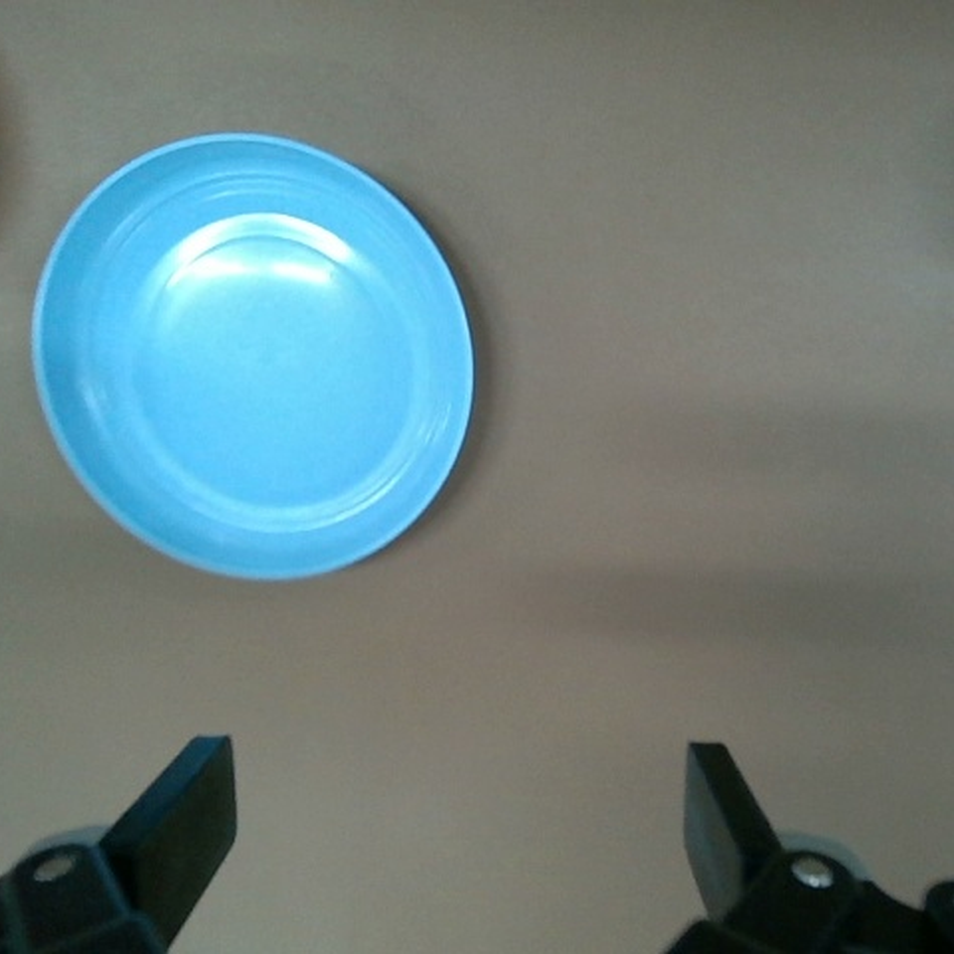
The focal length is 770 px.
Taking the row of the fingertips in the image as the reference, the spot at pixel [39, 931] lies below it.
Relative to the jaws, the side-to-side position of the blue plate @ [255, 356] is 0.111m to the left.
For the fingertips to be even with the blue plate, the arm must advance 0.211m.
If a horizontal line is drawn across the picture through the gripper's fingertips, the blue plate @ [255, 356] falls above it.
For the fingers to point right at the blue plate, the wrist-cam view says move up.
